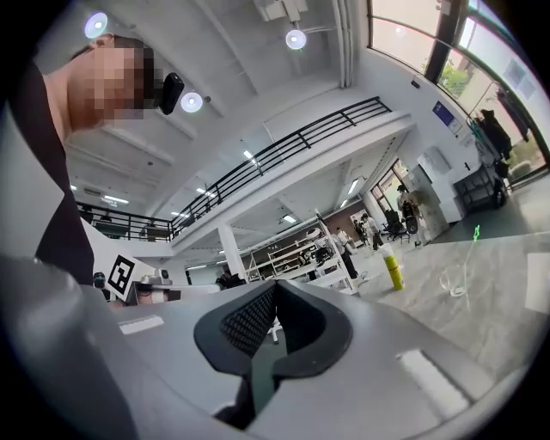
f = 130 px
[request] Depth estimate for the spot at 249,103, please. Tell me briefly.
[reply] The depth of the spot at 249,103 is 3644 millimeters.
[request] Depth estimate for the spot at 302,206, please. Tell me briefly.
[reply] The depth of the spot at 302,206 is 4807 millimeters.
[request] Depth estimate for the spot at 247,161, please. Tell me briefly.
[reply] The depth of the spot at 247,161 is 3196 millimeters.
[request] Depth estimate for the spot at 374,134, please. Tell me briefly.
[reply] The depth of the spot at 374,134 is 2087 millimeters.
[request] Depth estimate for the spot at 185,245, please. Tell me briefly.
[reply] The depth of the spot at 185,245 is 3402 millimeters.
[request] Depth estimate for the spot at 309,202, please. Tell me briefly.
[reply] The depth of the spot at 309,202 is 4714 millimeters.
